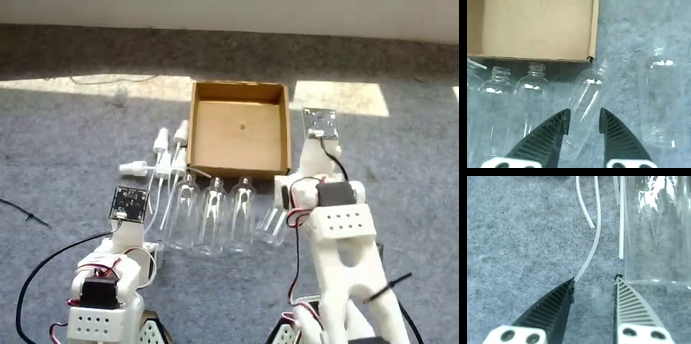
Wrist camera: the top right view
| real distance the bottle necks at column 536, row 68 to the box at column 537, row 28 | 56 millimetres |
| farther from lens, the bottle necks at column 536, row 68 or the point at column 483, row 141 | The point at column 483, row 141 |
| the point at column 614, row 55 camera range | 190 millimetres |
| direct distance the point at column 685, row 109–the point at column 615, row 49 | 106 millimetres |
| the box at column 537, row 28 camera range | 196 millimetres |
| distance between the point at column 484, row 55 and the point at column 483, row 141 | 110 millimetres |
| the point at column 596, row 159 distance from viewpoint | 191 millimetres |
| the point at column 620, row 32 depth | 191 millimetres |
